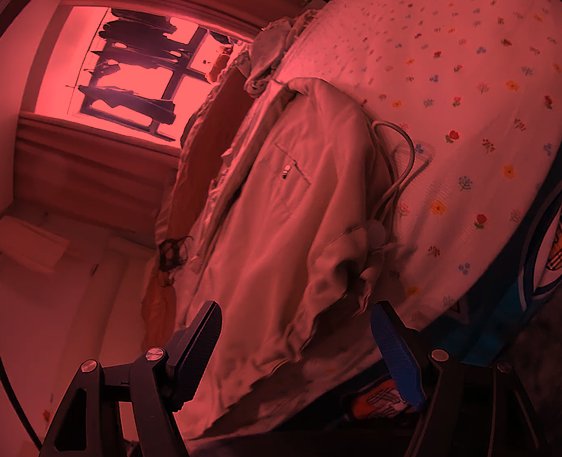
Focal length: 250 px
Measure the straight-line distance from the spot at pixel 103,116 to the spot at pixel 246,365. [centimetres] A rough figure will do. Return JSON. {"result_cm": 305}
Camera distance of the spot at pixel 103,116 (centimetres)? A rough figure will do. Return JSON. {"result_cm": 204}
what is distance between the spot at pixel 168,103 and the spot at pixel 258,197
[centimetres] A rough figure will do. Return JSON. {"result_cm": 215}
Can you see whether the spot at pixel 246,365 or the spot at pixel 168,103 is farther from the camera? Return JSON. {"result": "spot at pixel 168,103"}
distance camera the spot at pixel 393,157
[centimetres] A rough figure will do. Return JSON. {"result_cm": 12}
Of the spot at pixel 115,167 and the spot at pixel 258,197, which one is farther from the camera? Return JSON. {"result": "spot at pixel 115,167"}
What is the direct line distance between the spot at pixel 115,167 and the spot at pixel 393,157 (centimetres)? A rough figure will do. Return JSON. {"result_cm": 208}
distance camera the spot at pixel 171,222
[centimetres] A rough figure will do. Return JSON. {"result_cm": 112}
